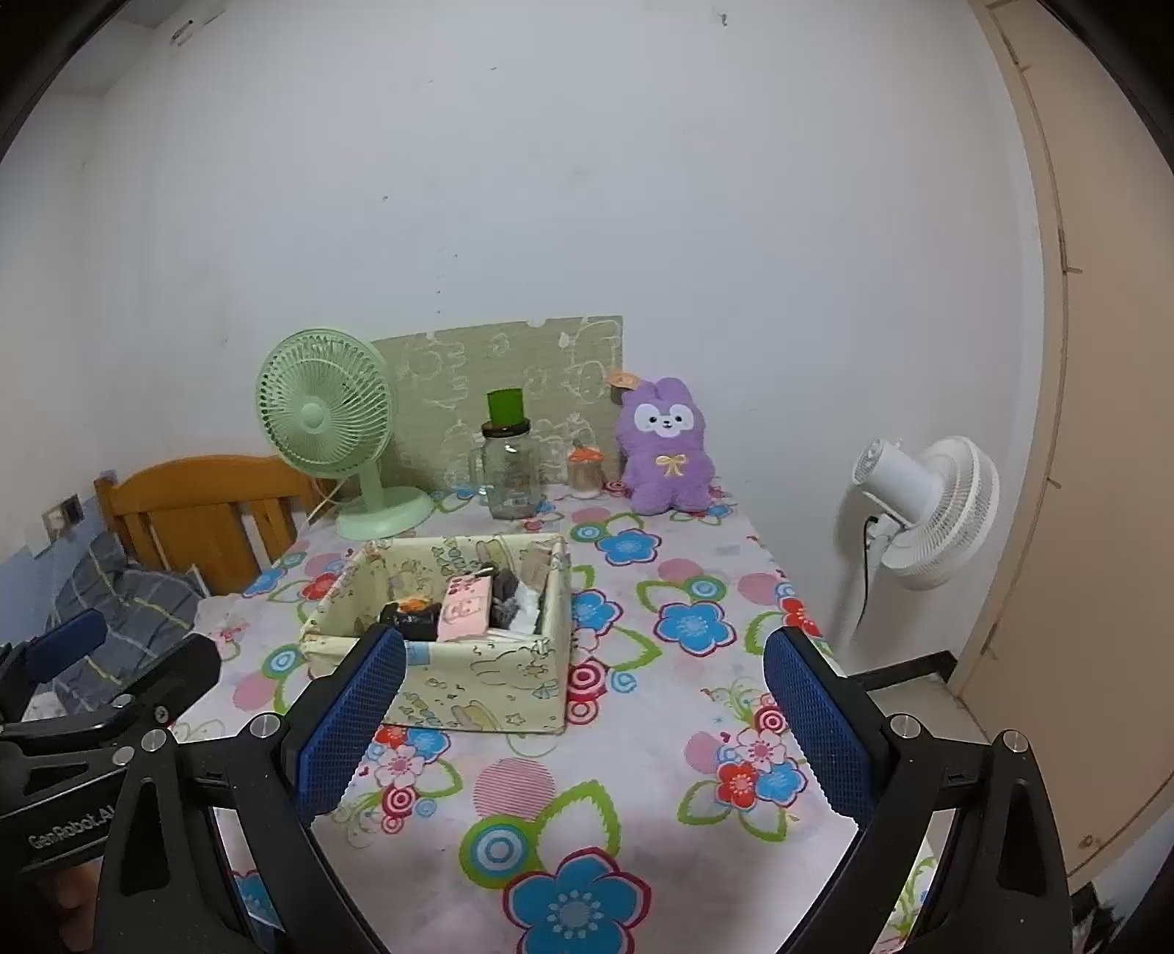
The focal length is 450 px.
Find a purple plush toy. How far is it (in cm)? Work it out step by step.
Location: (662, 425)
Edges: (625, 452), (702, 442)
Span in the image = sqrt((702 - 625)**2 + (452 - 442)**2) = 78 px
Real span ~ 11.6 cm
Distance = focal length * real span / span in the image = 450 * 11.6 / 78 = 66.9 cm
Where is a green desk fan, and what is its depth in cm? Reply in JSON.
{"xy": [323, 385], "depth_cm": 49.7}
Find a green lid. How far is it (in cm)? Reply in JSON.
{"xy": [507, 412], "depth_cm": 61.7}
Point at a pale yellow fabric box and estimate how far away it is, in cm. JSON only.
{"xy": [499, 680], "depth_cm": 28.7}
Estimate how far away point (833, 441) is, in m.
0.763
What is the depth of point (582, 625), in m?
0.436
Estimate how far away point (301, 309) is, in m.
0.657
